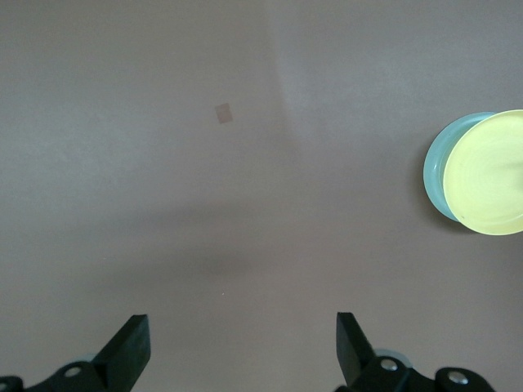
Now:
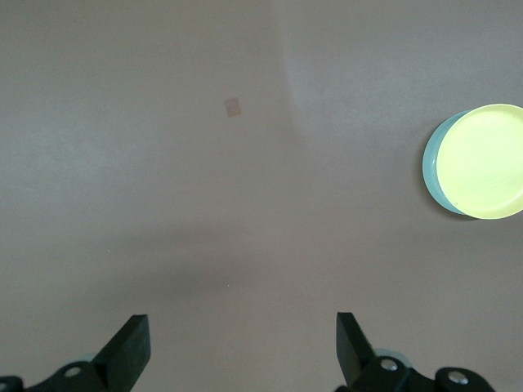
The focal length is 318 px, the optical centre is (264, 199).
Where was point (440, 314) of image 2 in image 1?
[440, 325]
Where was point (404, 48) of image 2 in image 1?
[404, 48]
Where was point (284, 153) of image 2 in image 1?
[278, 160]
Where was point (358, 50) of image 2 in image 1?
[355, 51]
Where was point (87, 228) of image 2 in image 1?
[82, 235]
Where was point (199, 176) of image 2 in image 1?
[191, 184]
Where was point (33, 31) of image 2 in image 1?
[21, 38]
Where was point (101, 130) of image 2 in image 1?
[93, 138]
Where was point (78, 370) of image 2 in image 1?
on the gripper
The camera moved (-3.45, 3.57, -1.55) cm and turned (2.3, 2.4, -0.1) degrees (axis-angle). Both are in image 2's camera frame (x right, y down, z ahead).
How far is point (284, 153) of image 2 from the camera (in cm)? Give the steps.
Match in image 1: (278, 160)
Lens distortion: small
Without the rotation = (278, 160) rotated by (-2.3, -2.4, 0.1) degrees = (265, 173)
Parallax in y = 173 - 153 = 20 px
Pixels from centre = 173 - 199 = -26 px
Depth = (focal length · move down - pixels from centre · move ahead) / parallax = (318 · 3.57 - (-26) · (-1.55)) / 20 = (1135.26 - 40.3) / 20 = 1094.96 / 20 = 54.7 cm
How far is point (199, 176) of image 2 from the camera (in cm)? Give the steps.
Match in image 1: (191, 184)
Lens distortion: small
Without the rotation = (191, 184) rotated by (-2.3, -2.4, 0.1) degrees = (177, 197)
Parallax in x = 177 - 199 = -22 px
Pixels from centre = 177 - 264 = -87 px
Depth = (focal length · move right - pixels from centre · move ahead) / parallax = (318 · (-3.45) - (-87) · (-1.55)) / (-22) = (-1097.1 - 134.85) / (-22) = -1231.95 / (-22) = 56.0 cm
